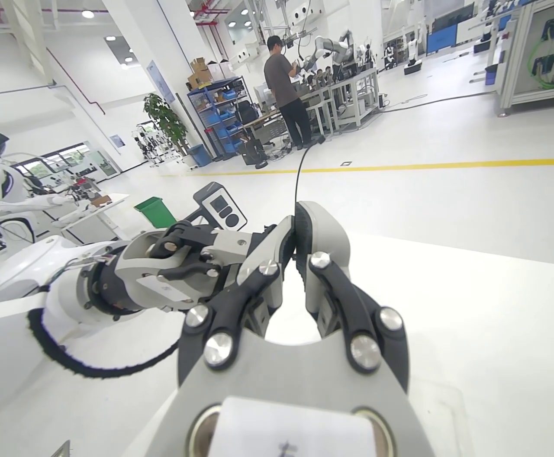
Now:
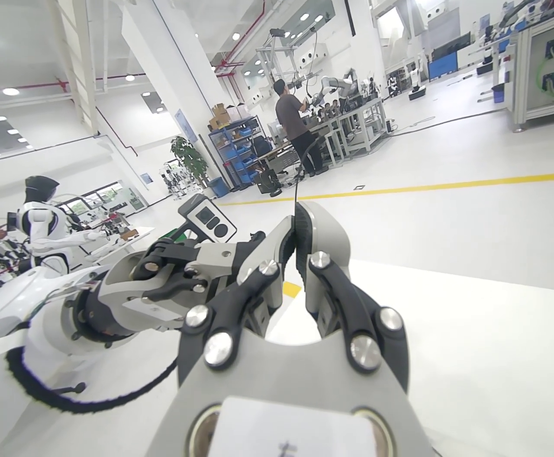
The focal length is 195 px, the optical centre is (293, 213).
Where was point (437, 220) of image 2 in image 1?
[417, 199]
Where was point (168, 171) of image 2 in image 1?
[142, 134]
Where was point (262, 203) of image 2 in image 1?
[246, 175]
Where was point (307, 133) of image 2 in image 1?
[298, 101]
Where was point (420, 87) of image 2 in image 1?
[416, 61]
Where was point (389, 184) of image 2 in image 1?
[376, 161]
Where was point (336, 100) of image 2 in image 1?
[330, 67]
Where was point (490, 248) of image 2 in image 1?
[460, 226]
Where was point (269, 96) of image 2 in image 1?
[256, 55]
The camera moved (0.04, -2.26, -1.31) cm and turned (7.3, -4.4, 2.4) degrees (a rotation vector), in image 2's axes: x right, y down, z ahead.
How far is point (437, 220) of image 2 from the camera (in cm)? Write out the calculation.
Match in image 1: (417, 199)
Lens distortion: small
Corrected for the turn = (417, 199) rotated by (-7.3, 4.4, -2.4) degrees = (439, 218)
Disparity in x = 439 − 437 = 2 px, too small to triangulate
Depth by eye ≈ 145.0 cm
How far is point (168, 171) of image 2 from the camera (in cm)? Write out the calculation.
Match in image 1: (142, 134)
Lens distortion: small
Corrected for the turn = (142, 134) rotated by (-7.3, 4.4, -2.4) degrees = (167, 170)
Disparity in x = 167 − 168 = -1 px, too small to triangulate
Depth by eye ≈ 596.4 cm
